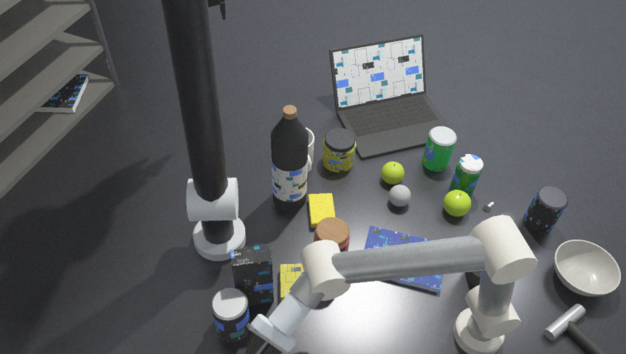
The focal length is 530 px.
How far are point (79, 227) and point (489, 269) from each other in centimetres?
97.7

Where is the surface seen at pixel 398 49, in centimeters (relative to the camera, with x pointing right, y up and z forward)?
(25.8, 38.7, 160.7)

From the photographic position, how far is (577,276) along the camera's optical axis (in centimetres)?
126.9

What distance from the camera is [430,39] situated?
1.898 metres

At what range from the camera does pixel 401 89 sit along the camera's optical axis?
1.652 meters

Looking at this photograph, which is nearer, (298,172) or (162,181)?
(298,172)

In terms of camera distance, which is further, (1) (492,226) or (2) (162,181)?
(2) (162,181)

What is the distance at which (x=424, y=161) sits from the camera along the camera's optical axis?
1483 mm

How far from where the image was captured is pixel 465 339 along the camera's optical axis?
3.684 ft

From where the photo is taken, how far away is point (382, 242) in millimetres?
1298

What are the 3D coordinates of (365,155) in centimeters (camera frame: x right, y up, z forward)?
(14.6, 6.1, 149.6)

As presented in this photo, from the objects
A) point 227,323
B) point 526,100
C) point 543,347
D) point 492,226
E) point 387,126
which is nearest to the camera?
point 492,226

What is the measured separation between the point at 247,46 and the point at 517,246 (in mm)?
1261

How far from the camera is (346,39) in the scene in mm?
1880

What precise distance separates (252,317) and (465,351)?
1.530 ft

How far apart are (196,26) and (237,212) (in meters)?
0.466

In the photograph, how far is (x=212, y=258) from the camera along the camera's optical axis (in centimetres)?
125.6
